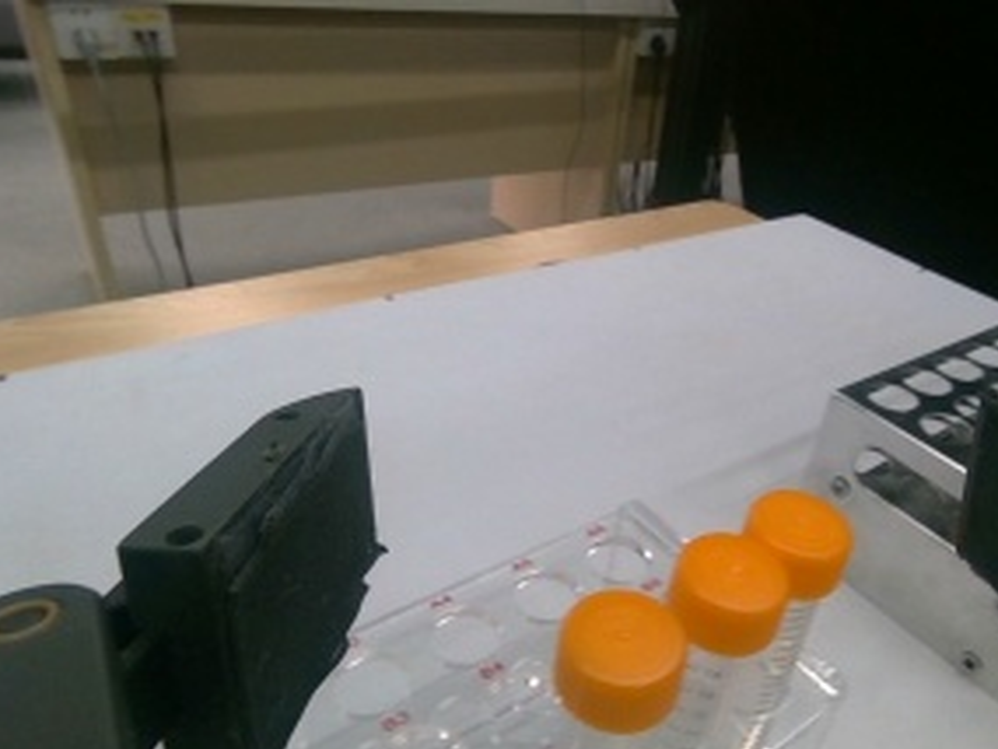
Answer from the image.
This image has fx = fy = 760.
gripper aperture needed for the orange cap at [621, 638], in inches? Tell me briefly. 0.8 inches or so.
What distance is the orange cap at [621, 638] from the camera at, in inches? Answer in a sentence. It's roughly 4.7 inches from the lens.
